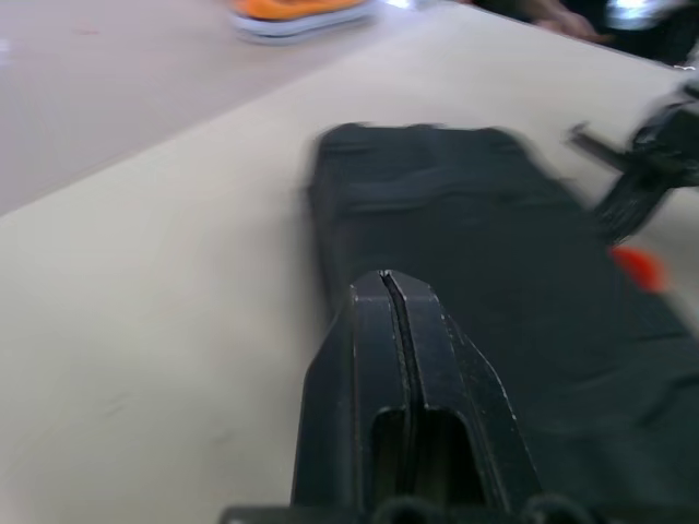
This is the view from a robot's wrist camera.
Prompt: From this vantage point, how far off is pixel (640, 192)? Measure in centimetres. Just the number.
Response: 23.4

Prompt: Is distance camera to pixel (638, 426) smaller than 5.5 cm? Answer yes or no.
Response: No.

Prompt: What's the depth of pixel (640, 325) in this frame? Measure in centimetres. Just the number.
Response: 16.2

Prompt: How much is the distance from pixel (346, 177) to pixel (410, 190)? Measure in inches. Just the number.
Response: 1.2

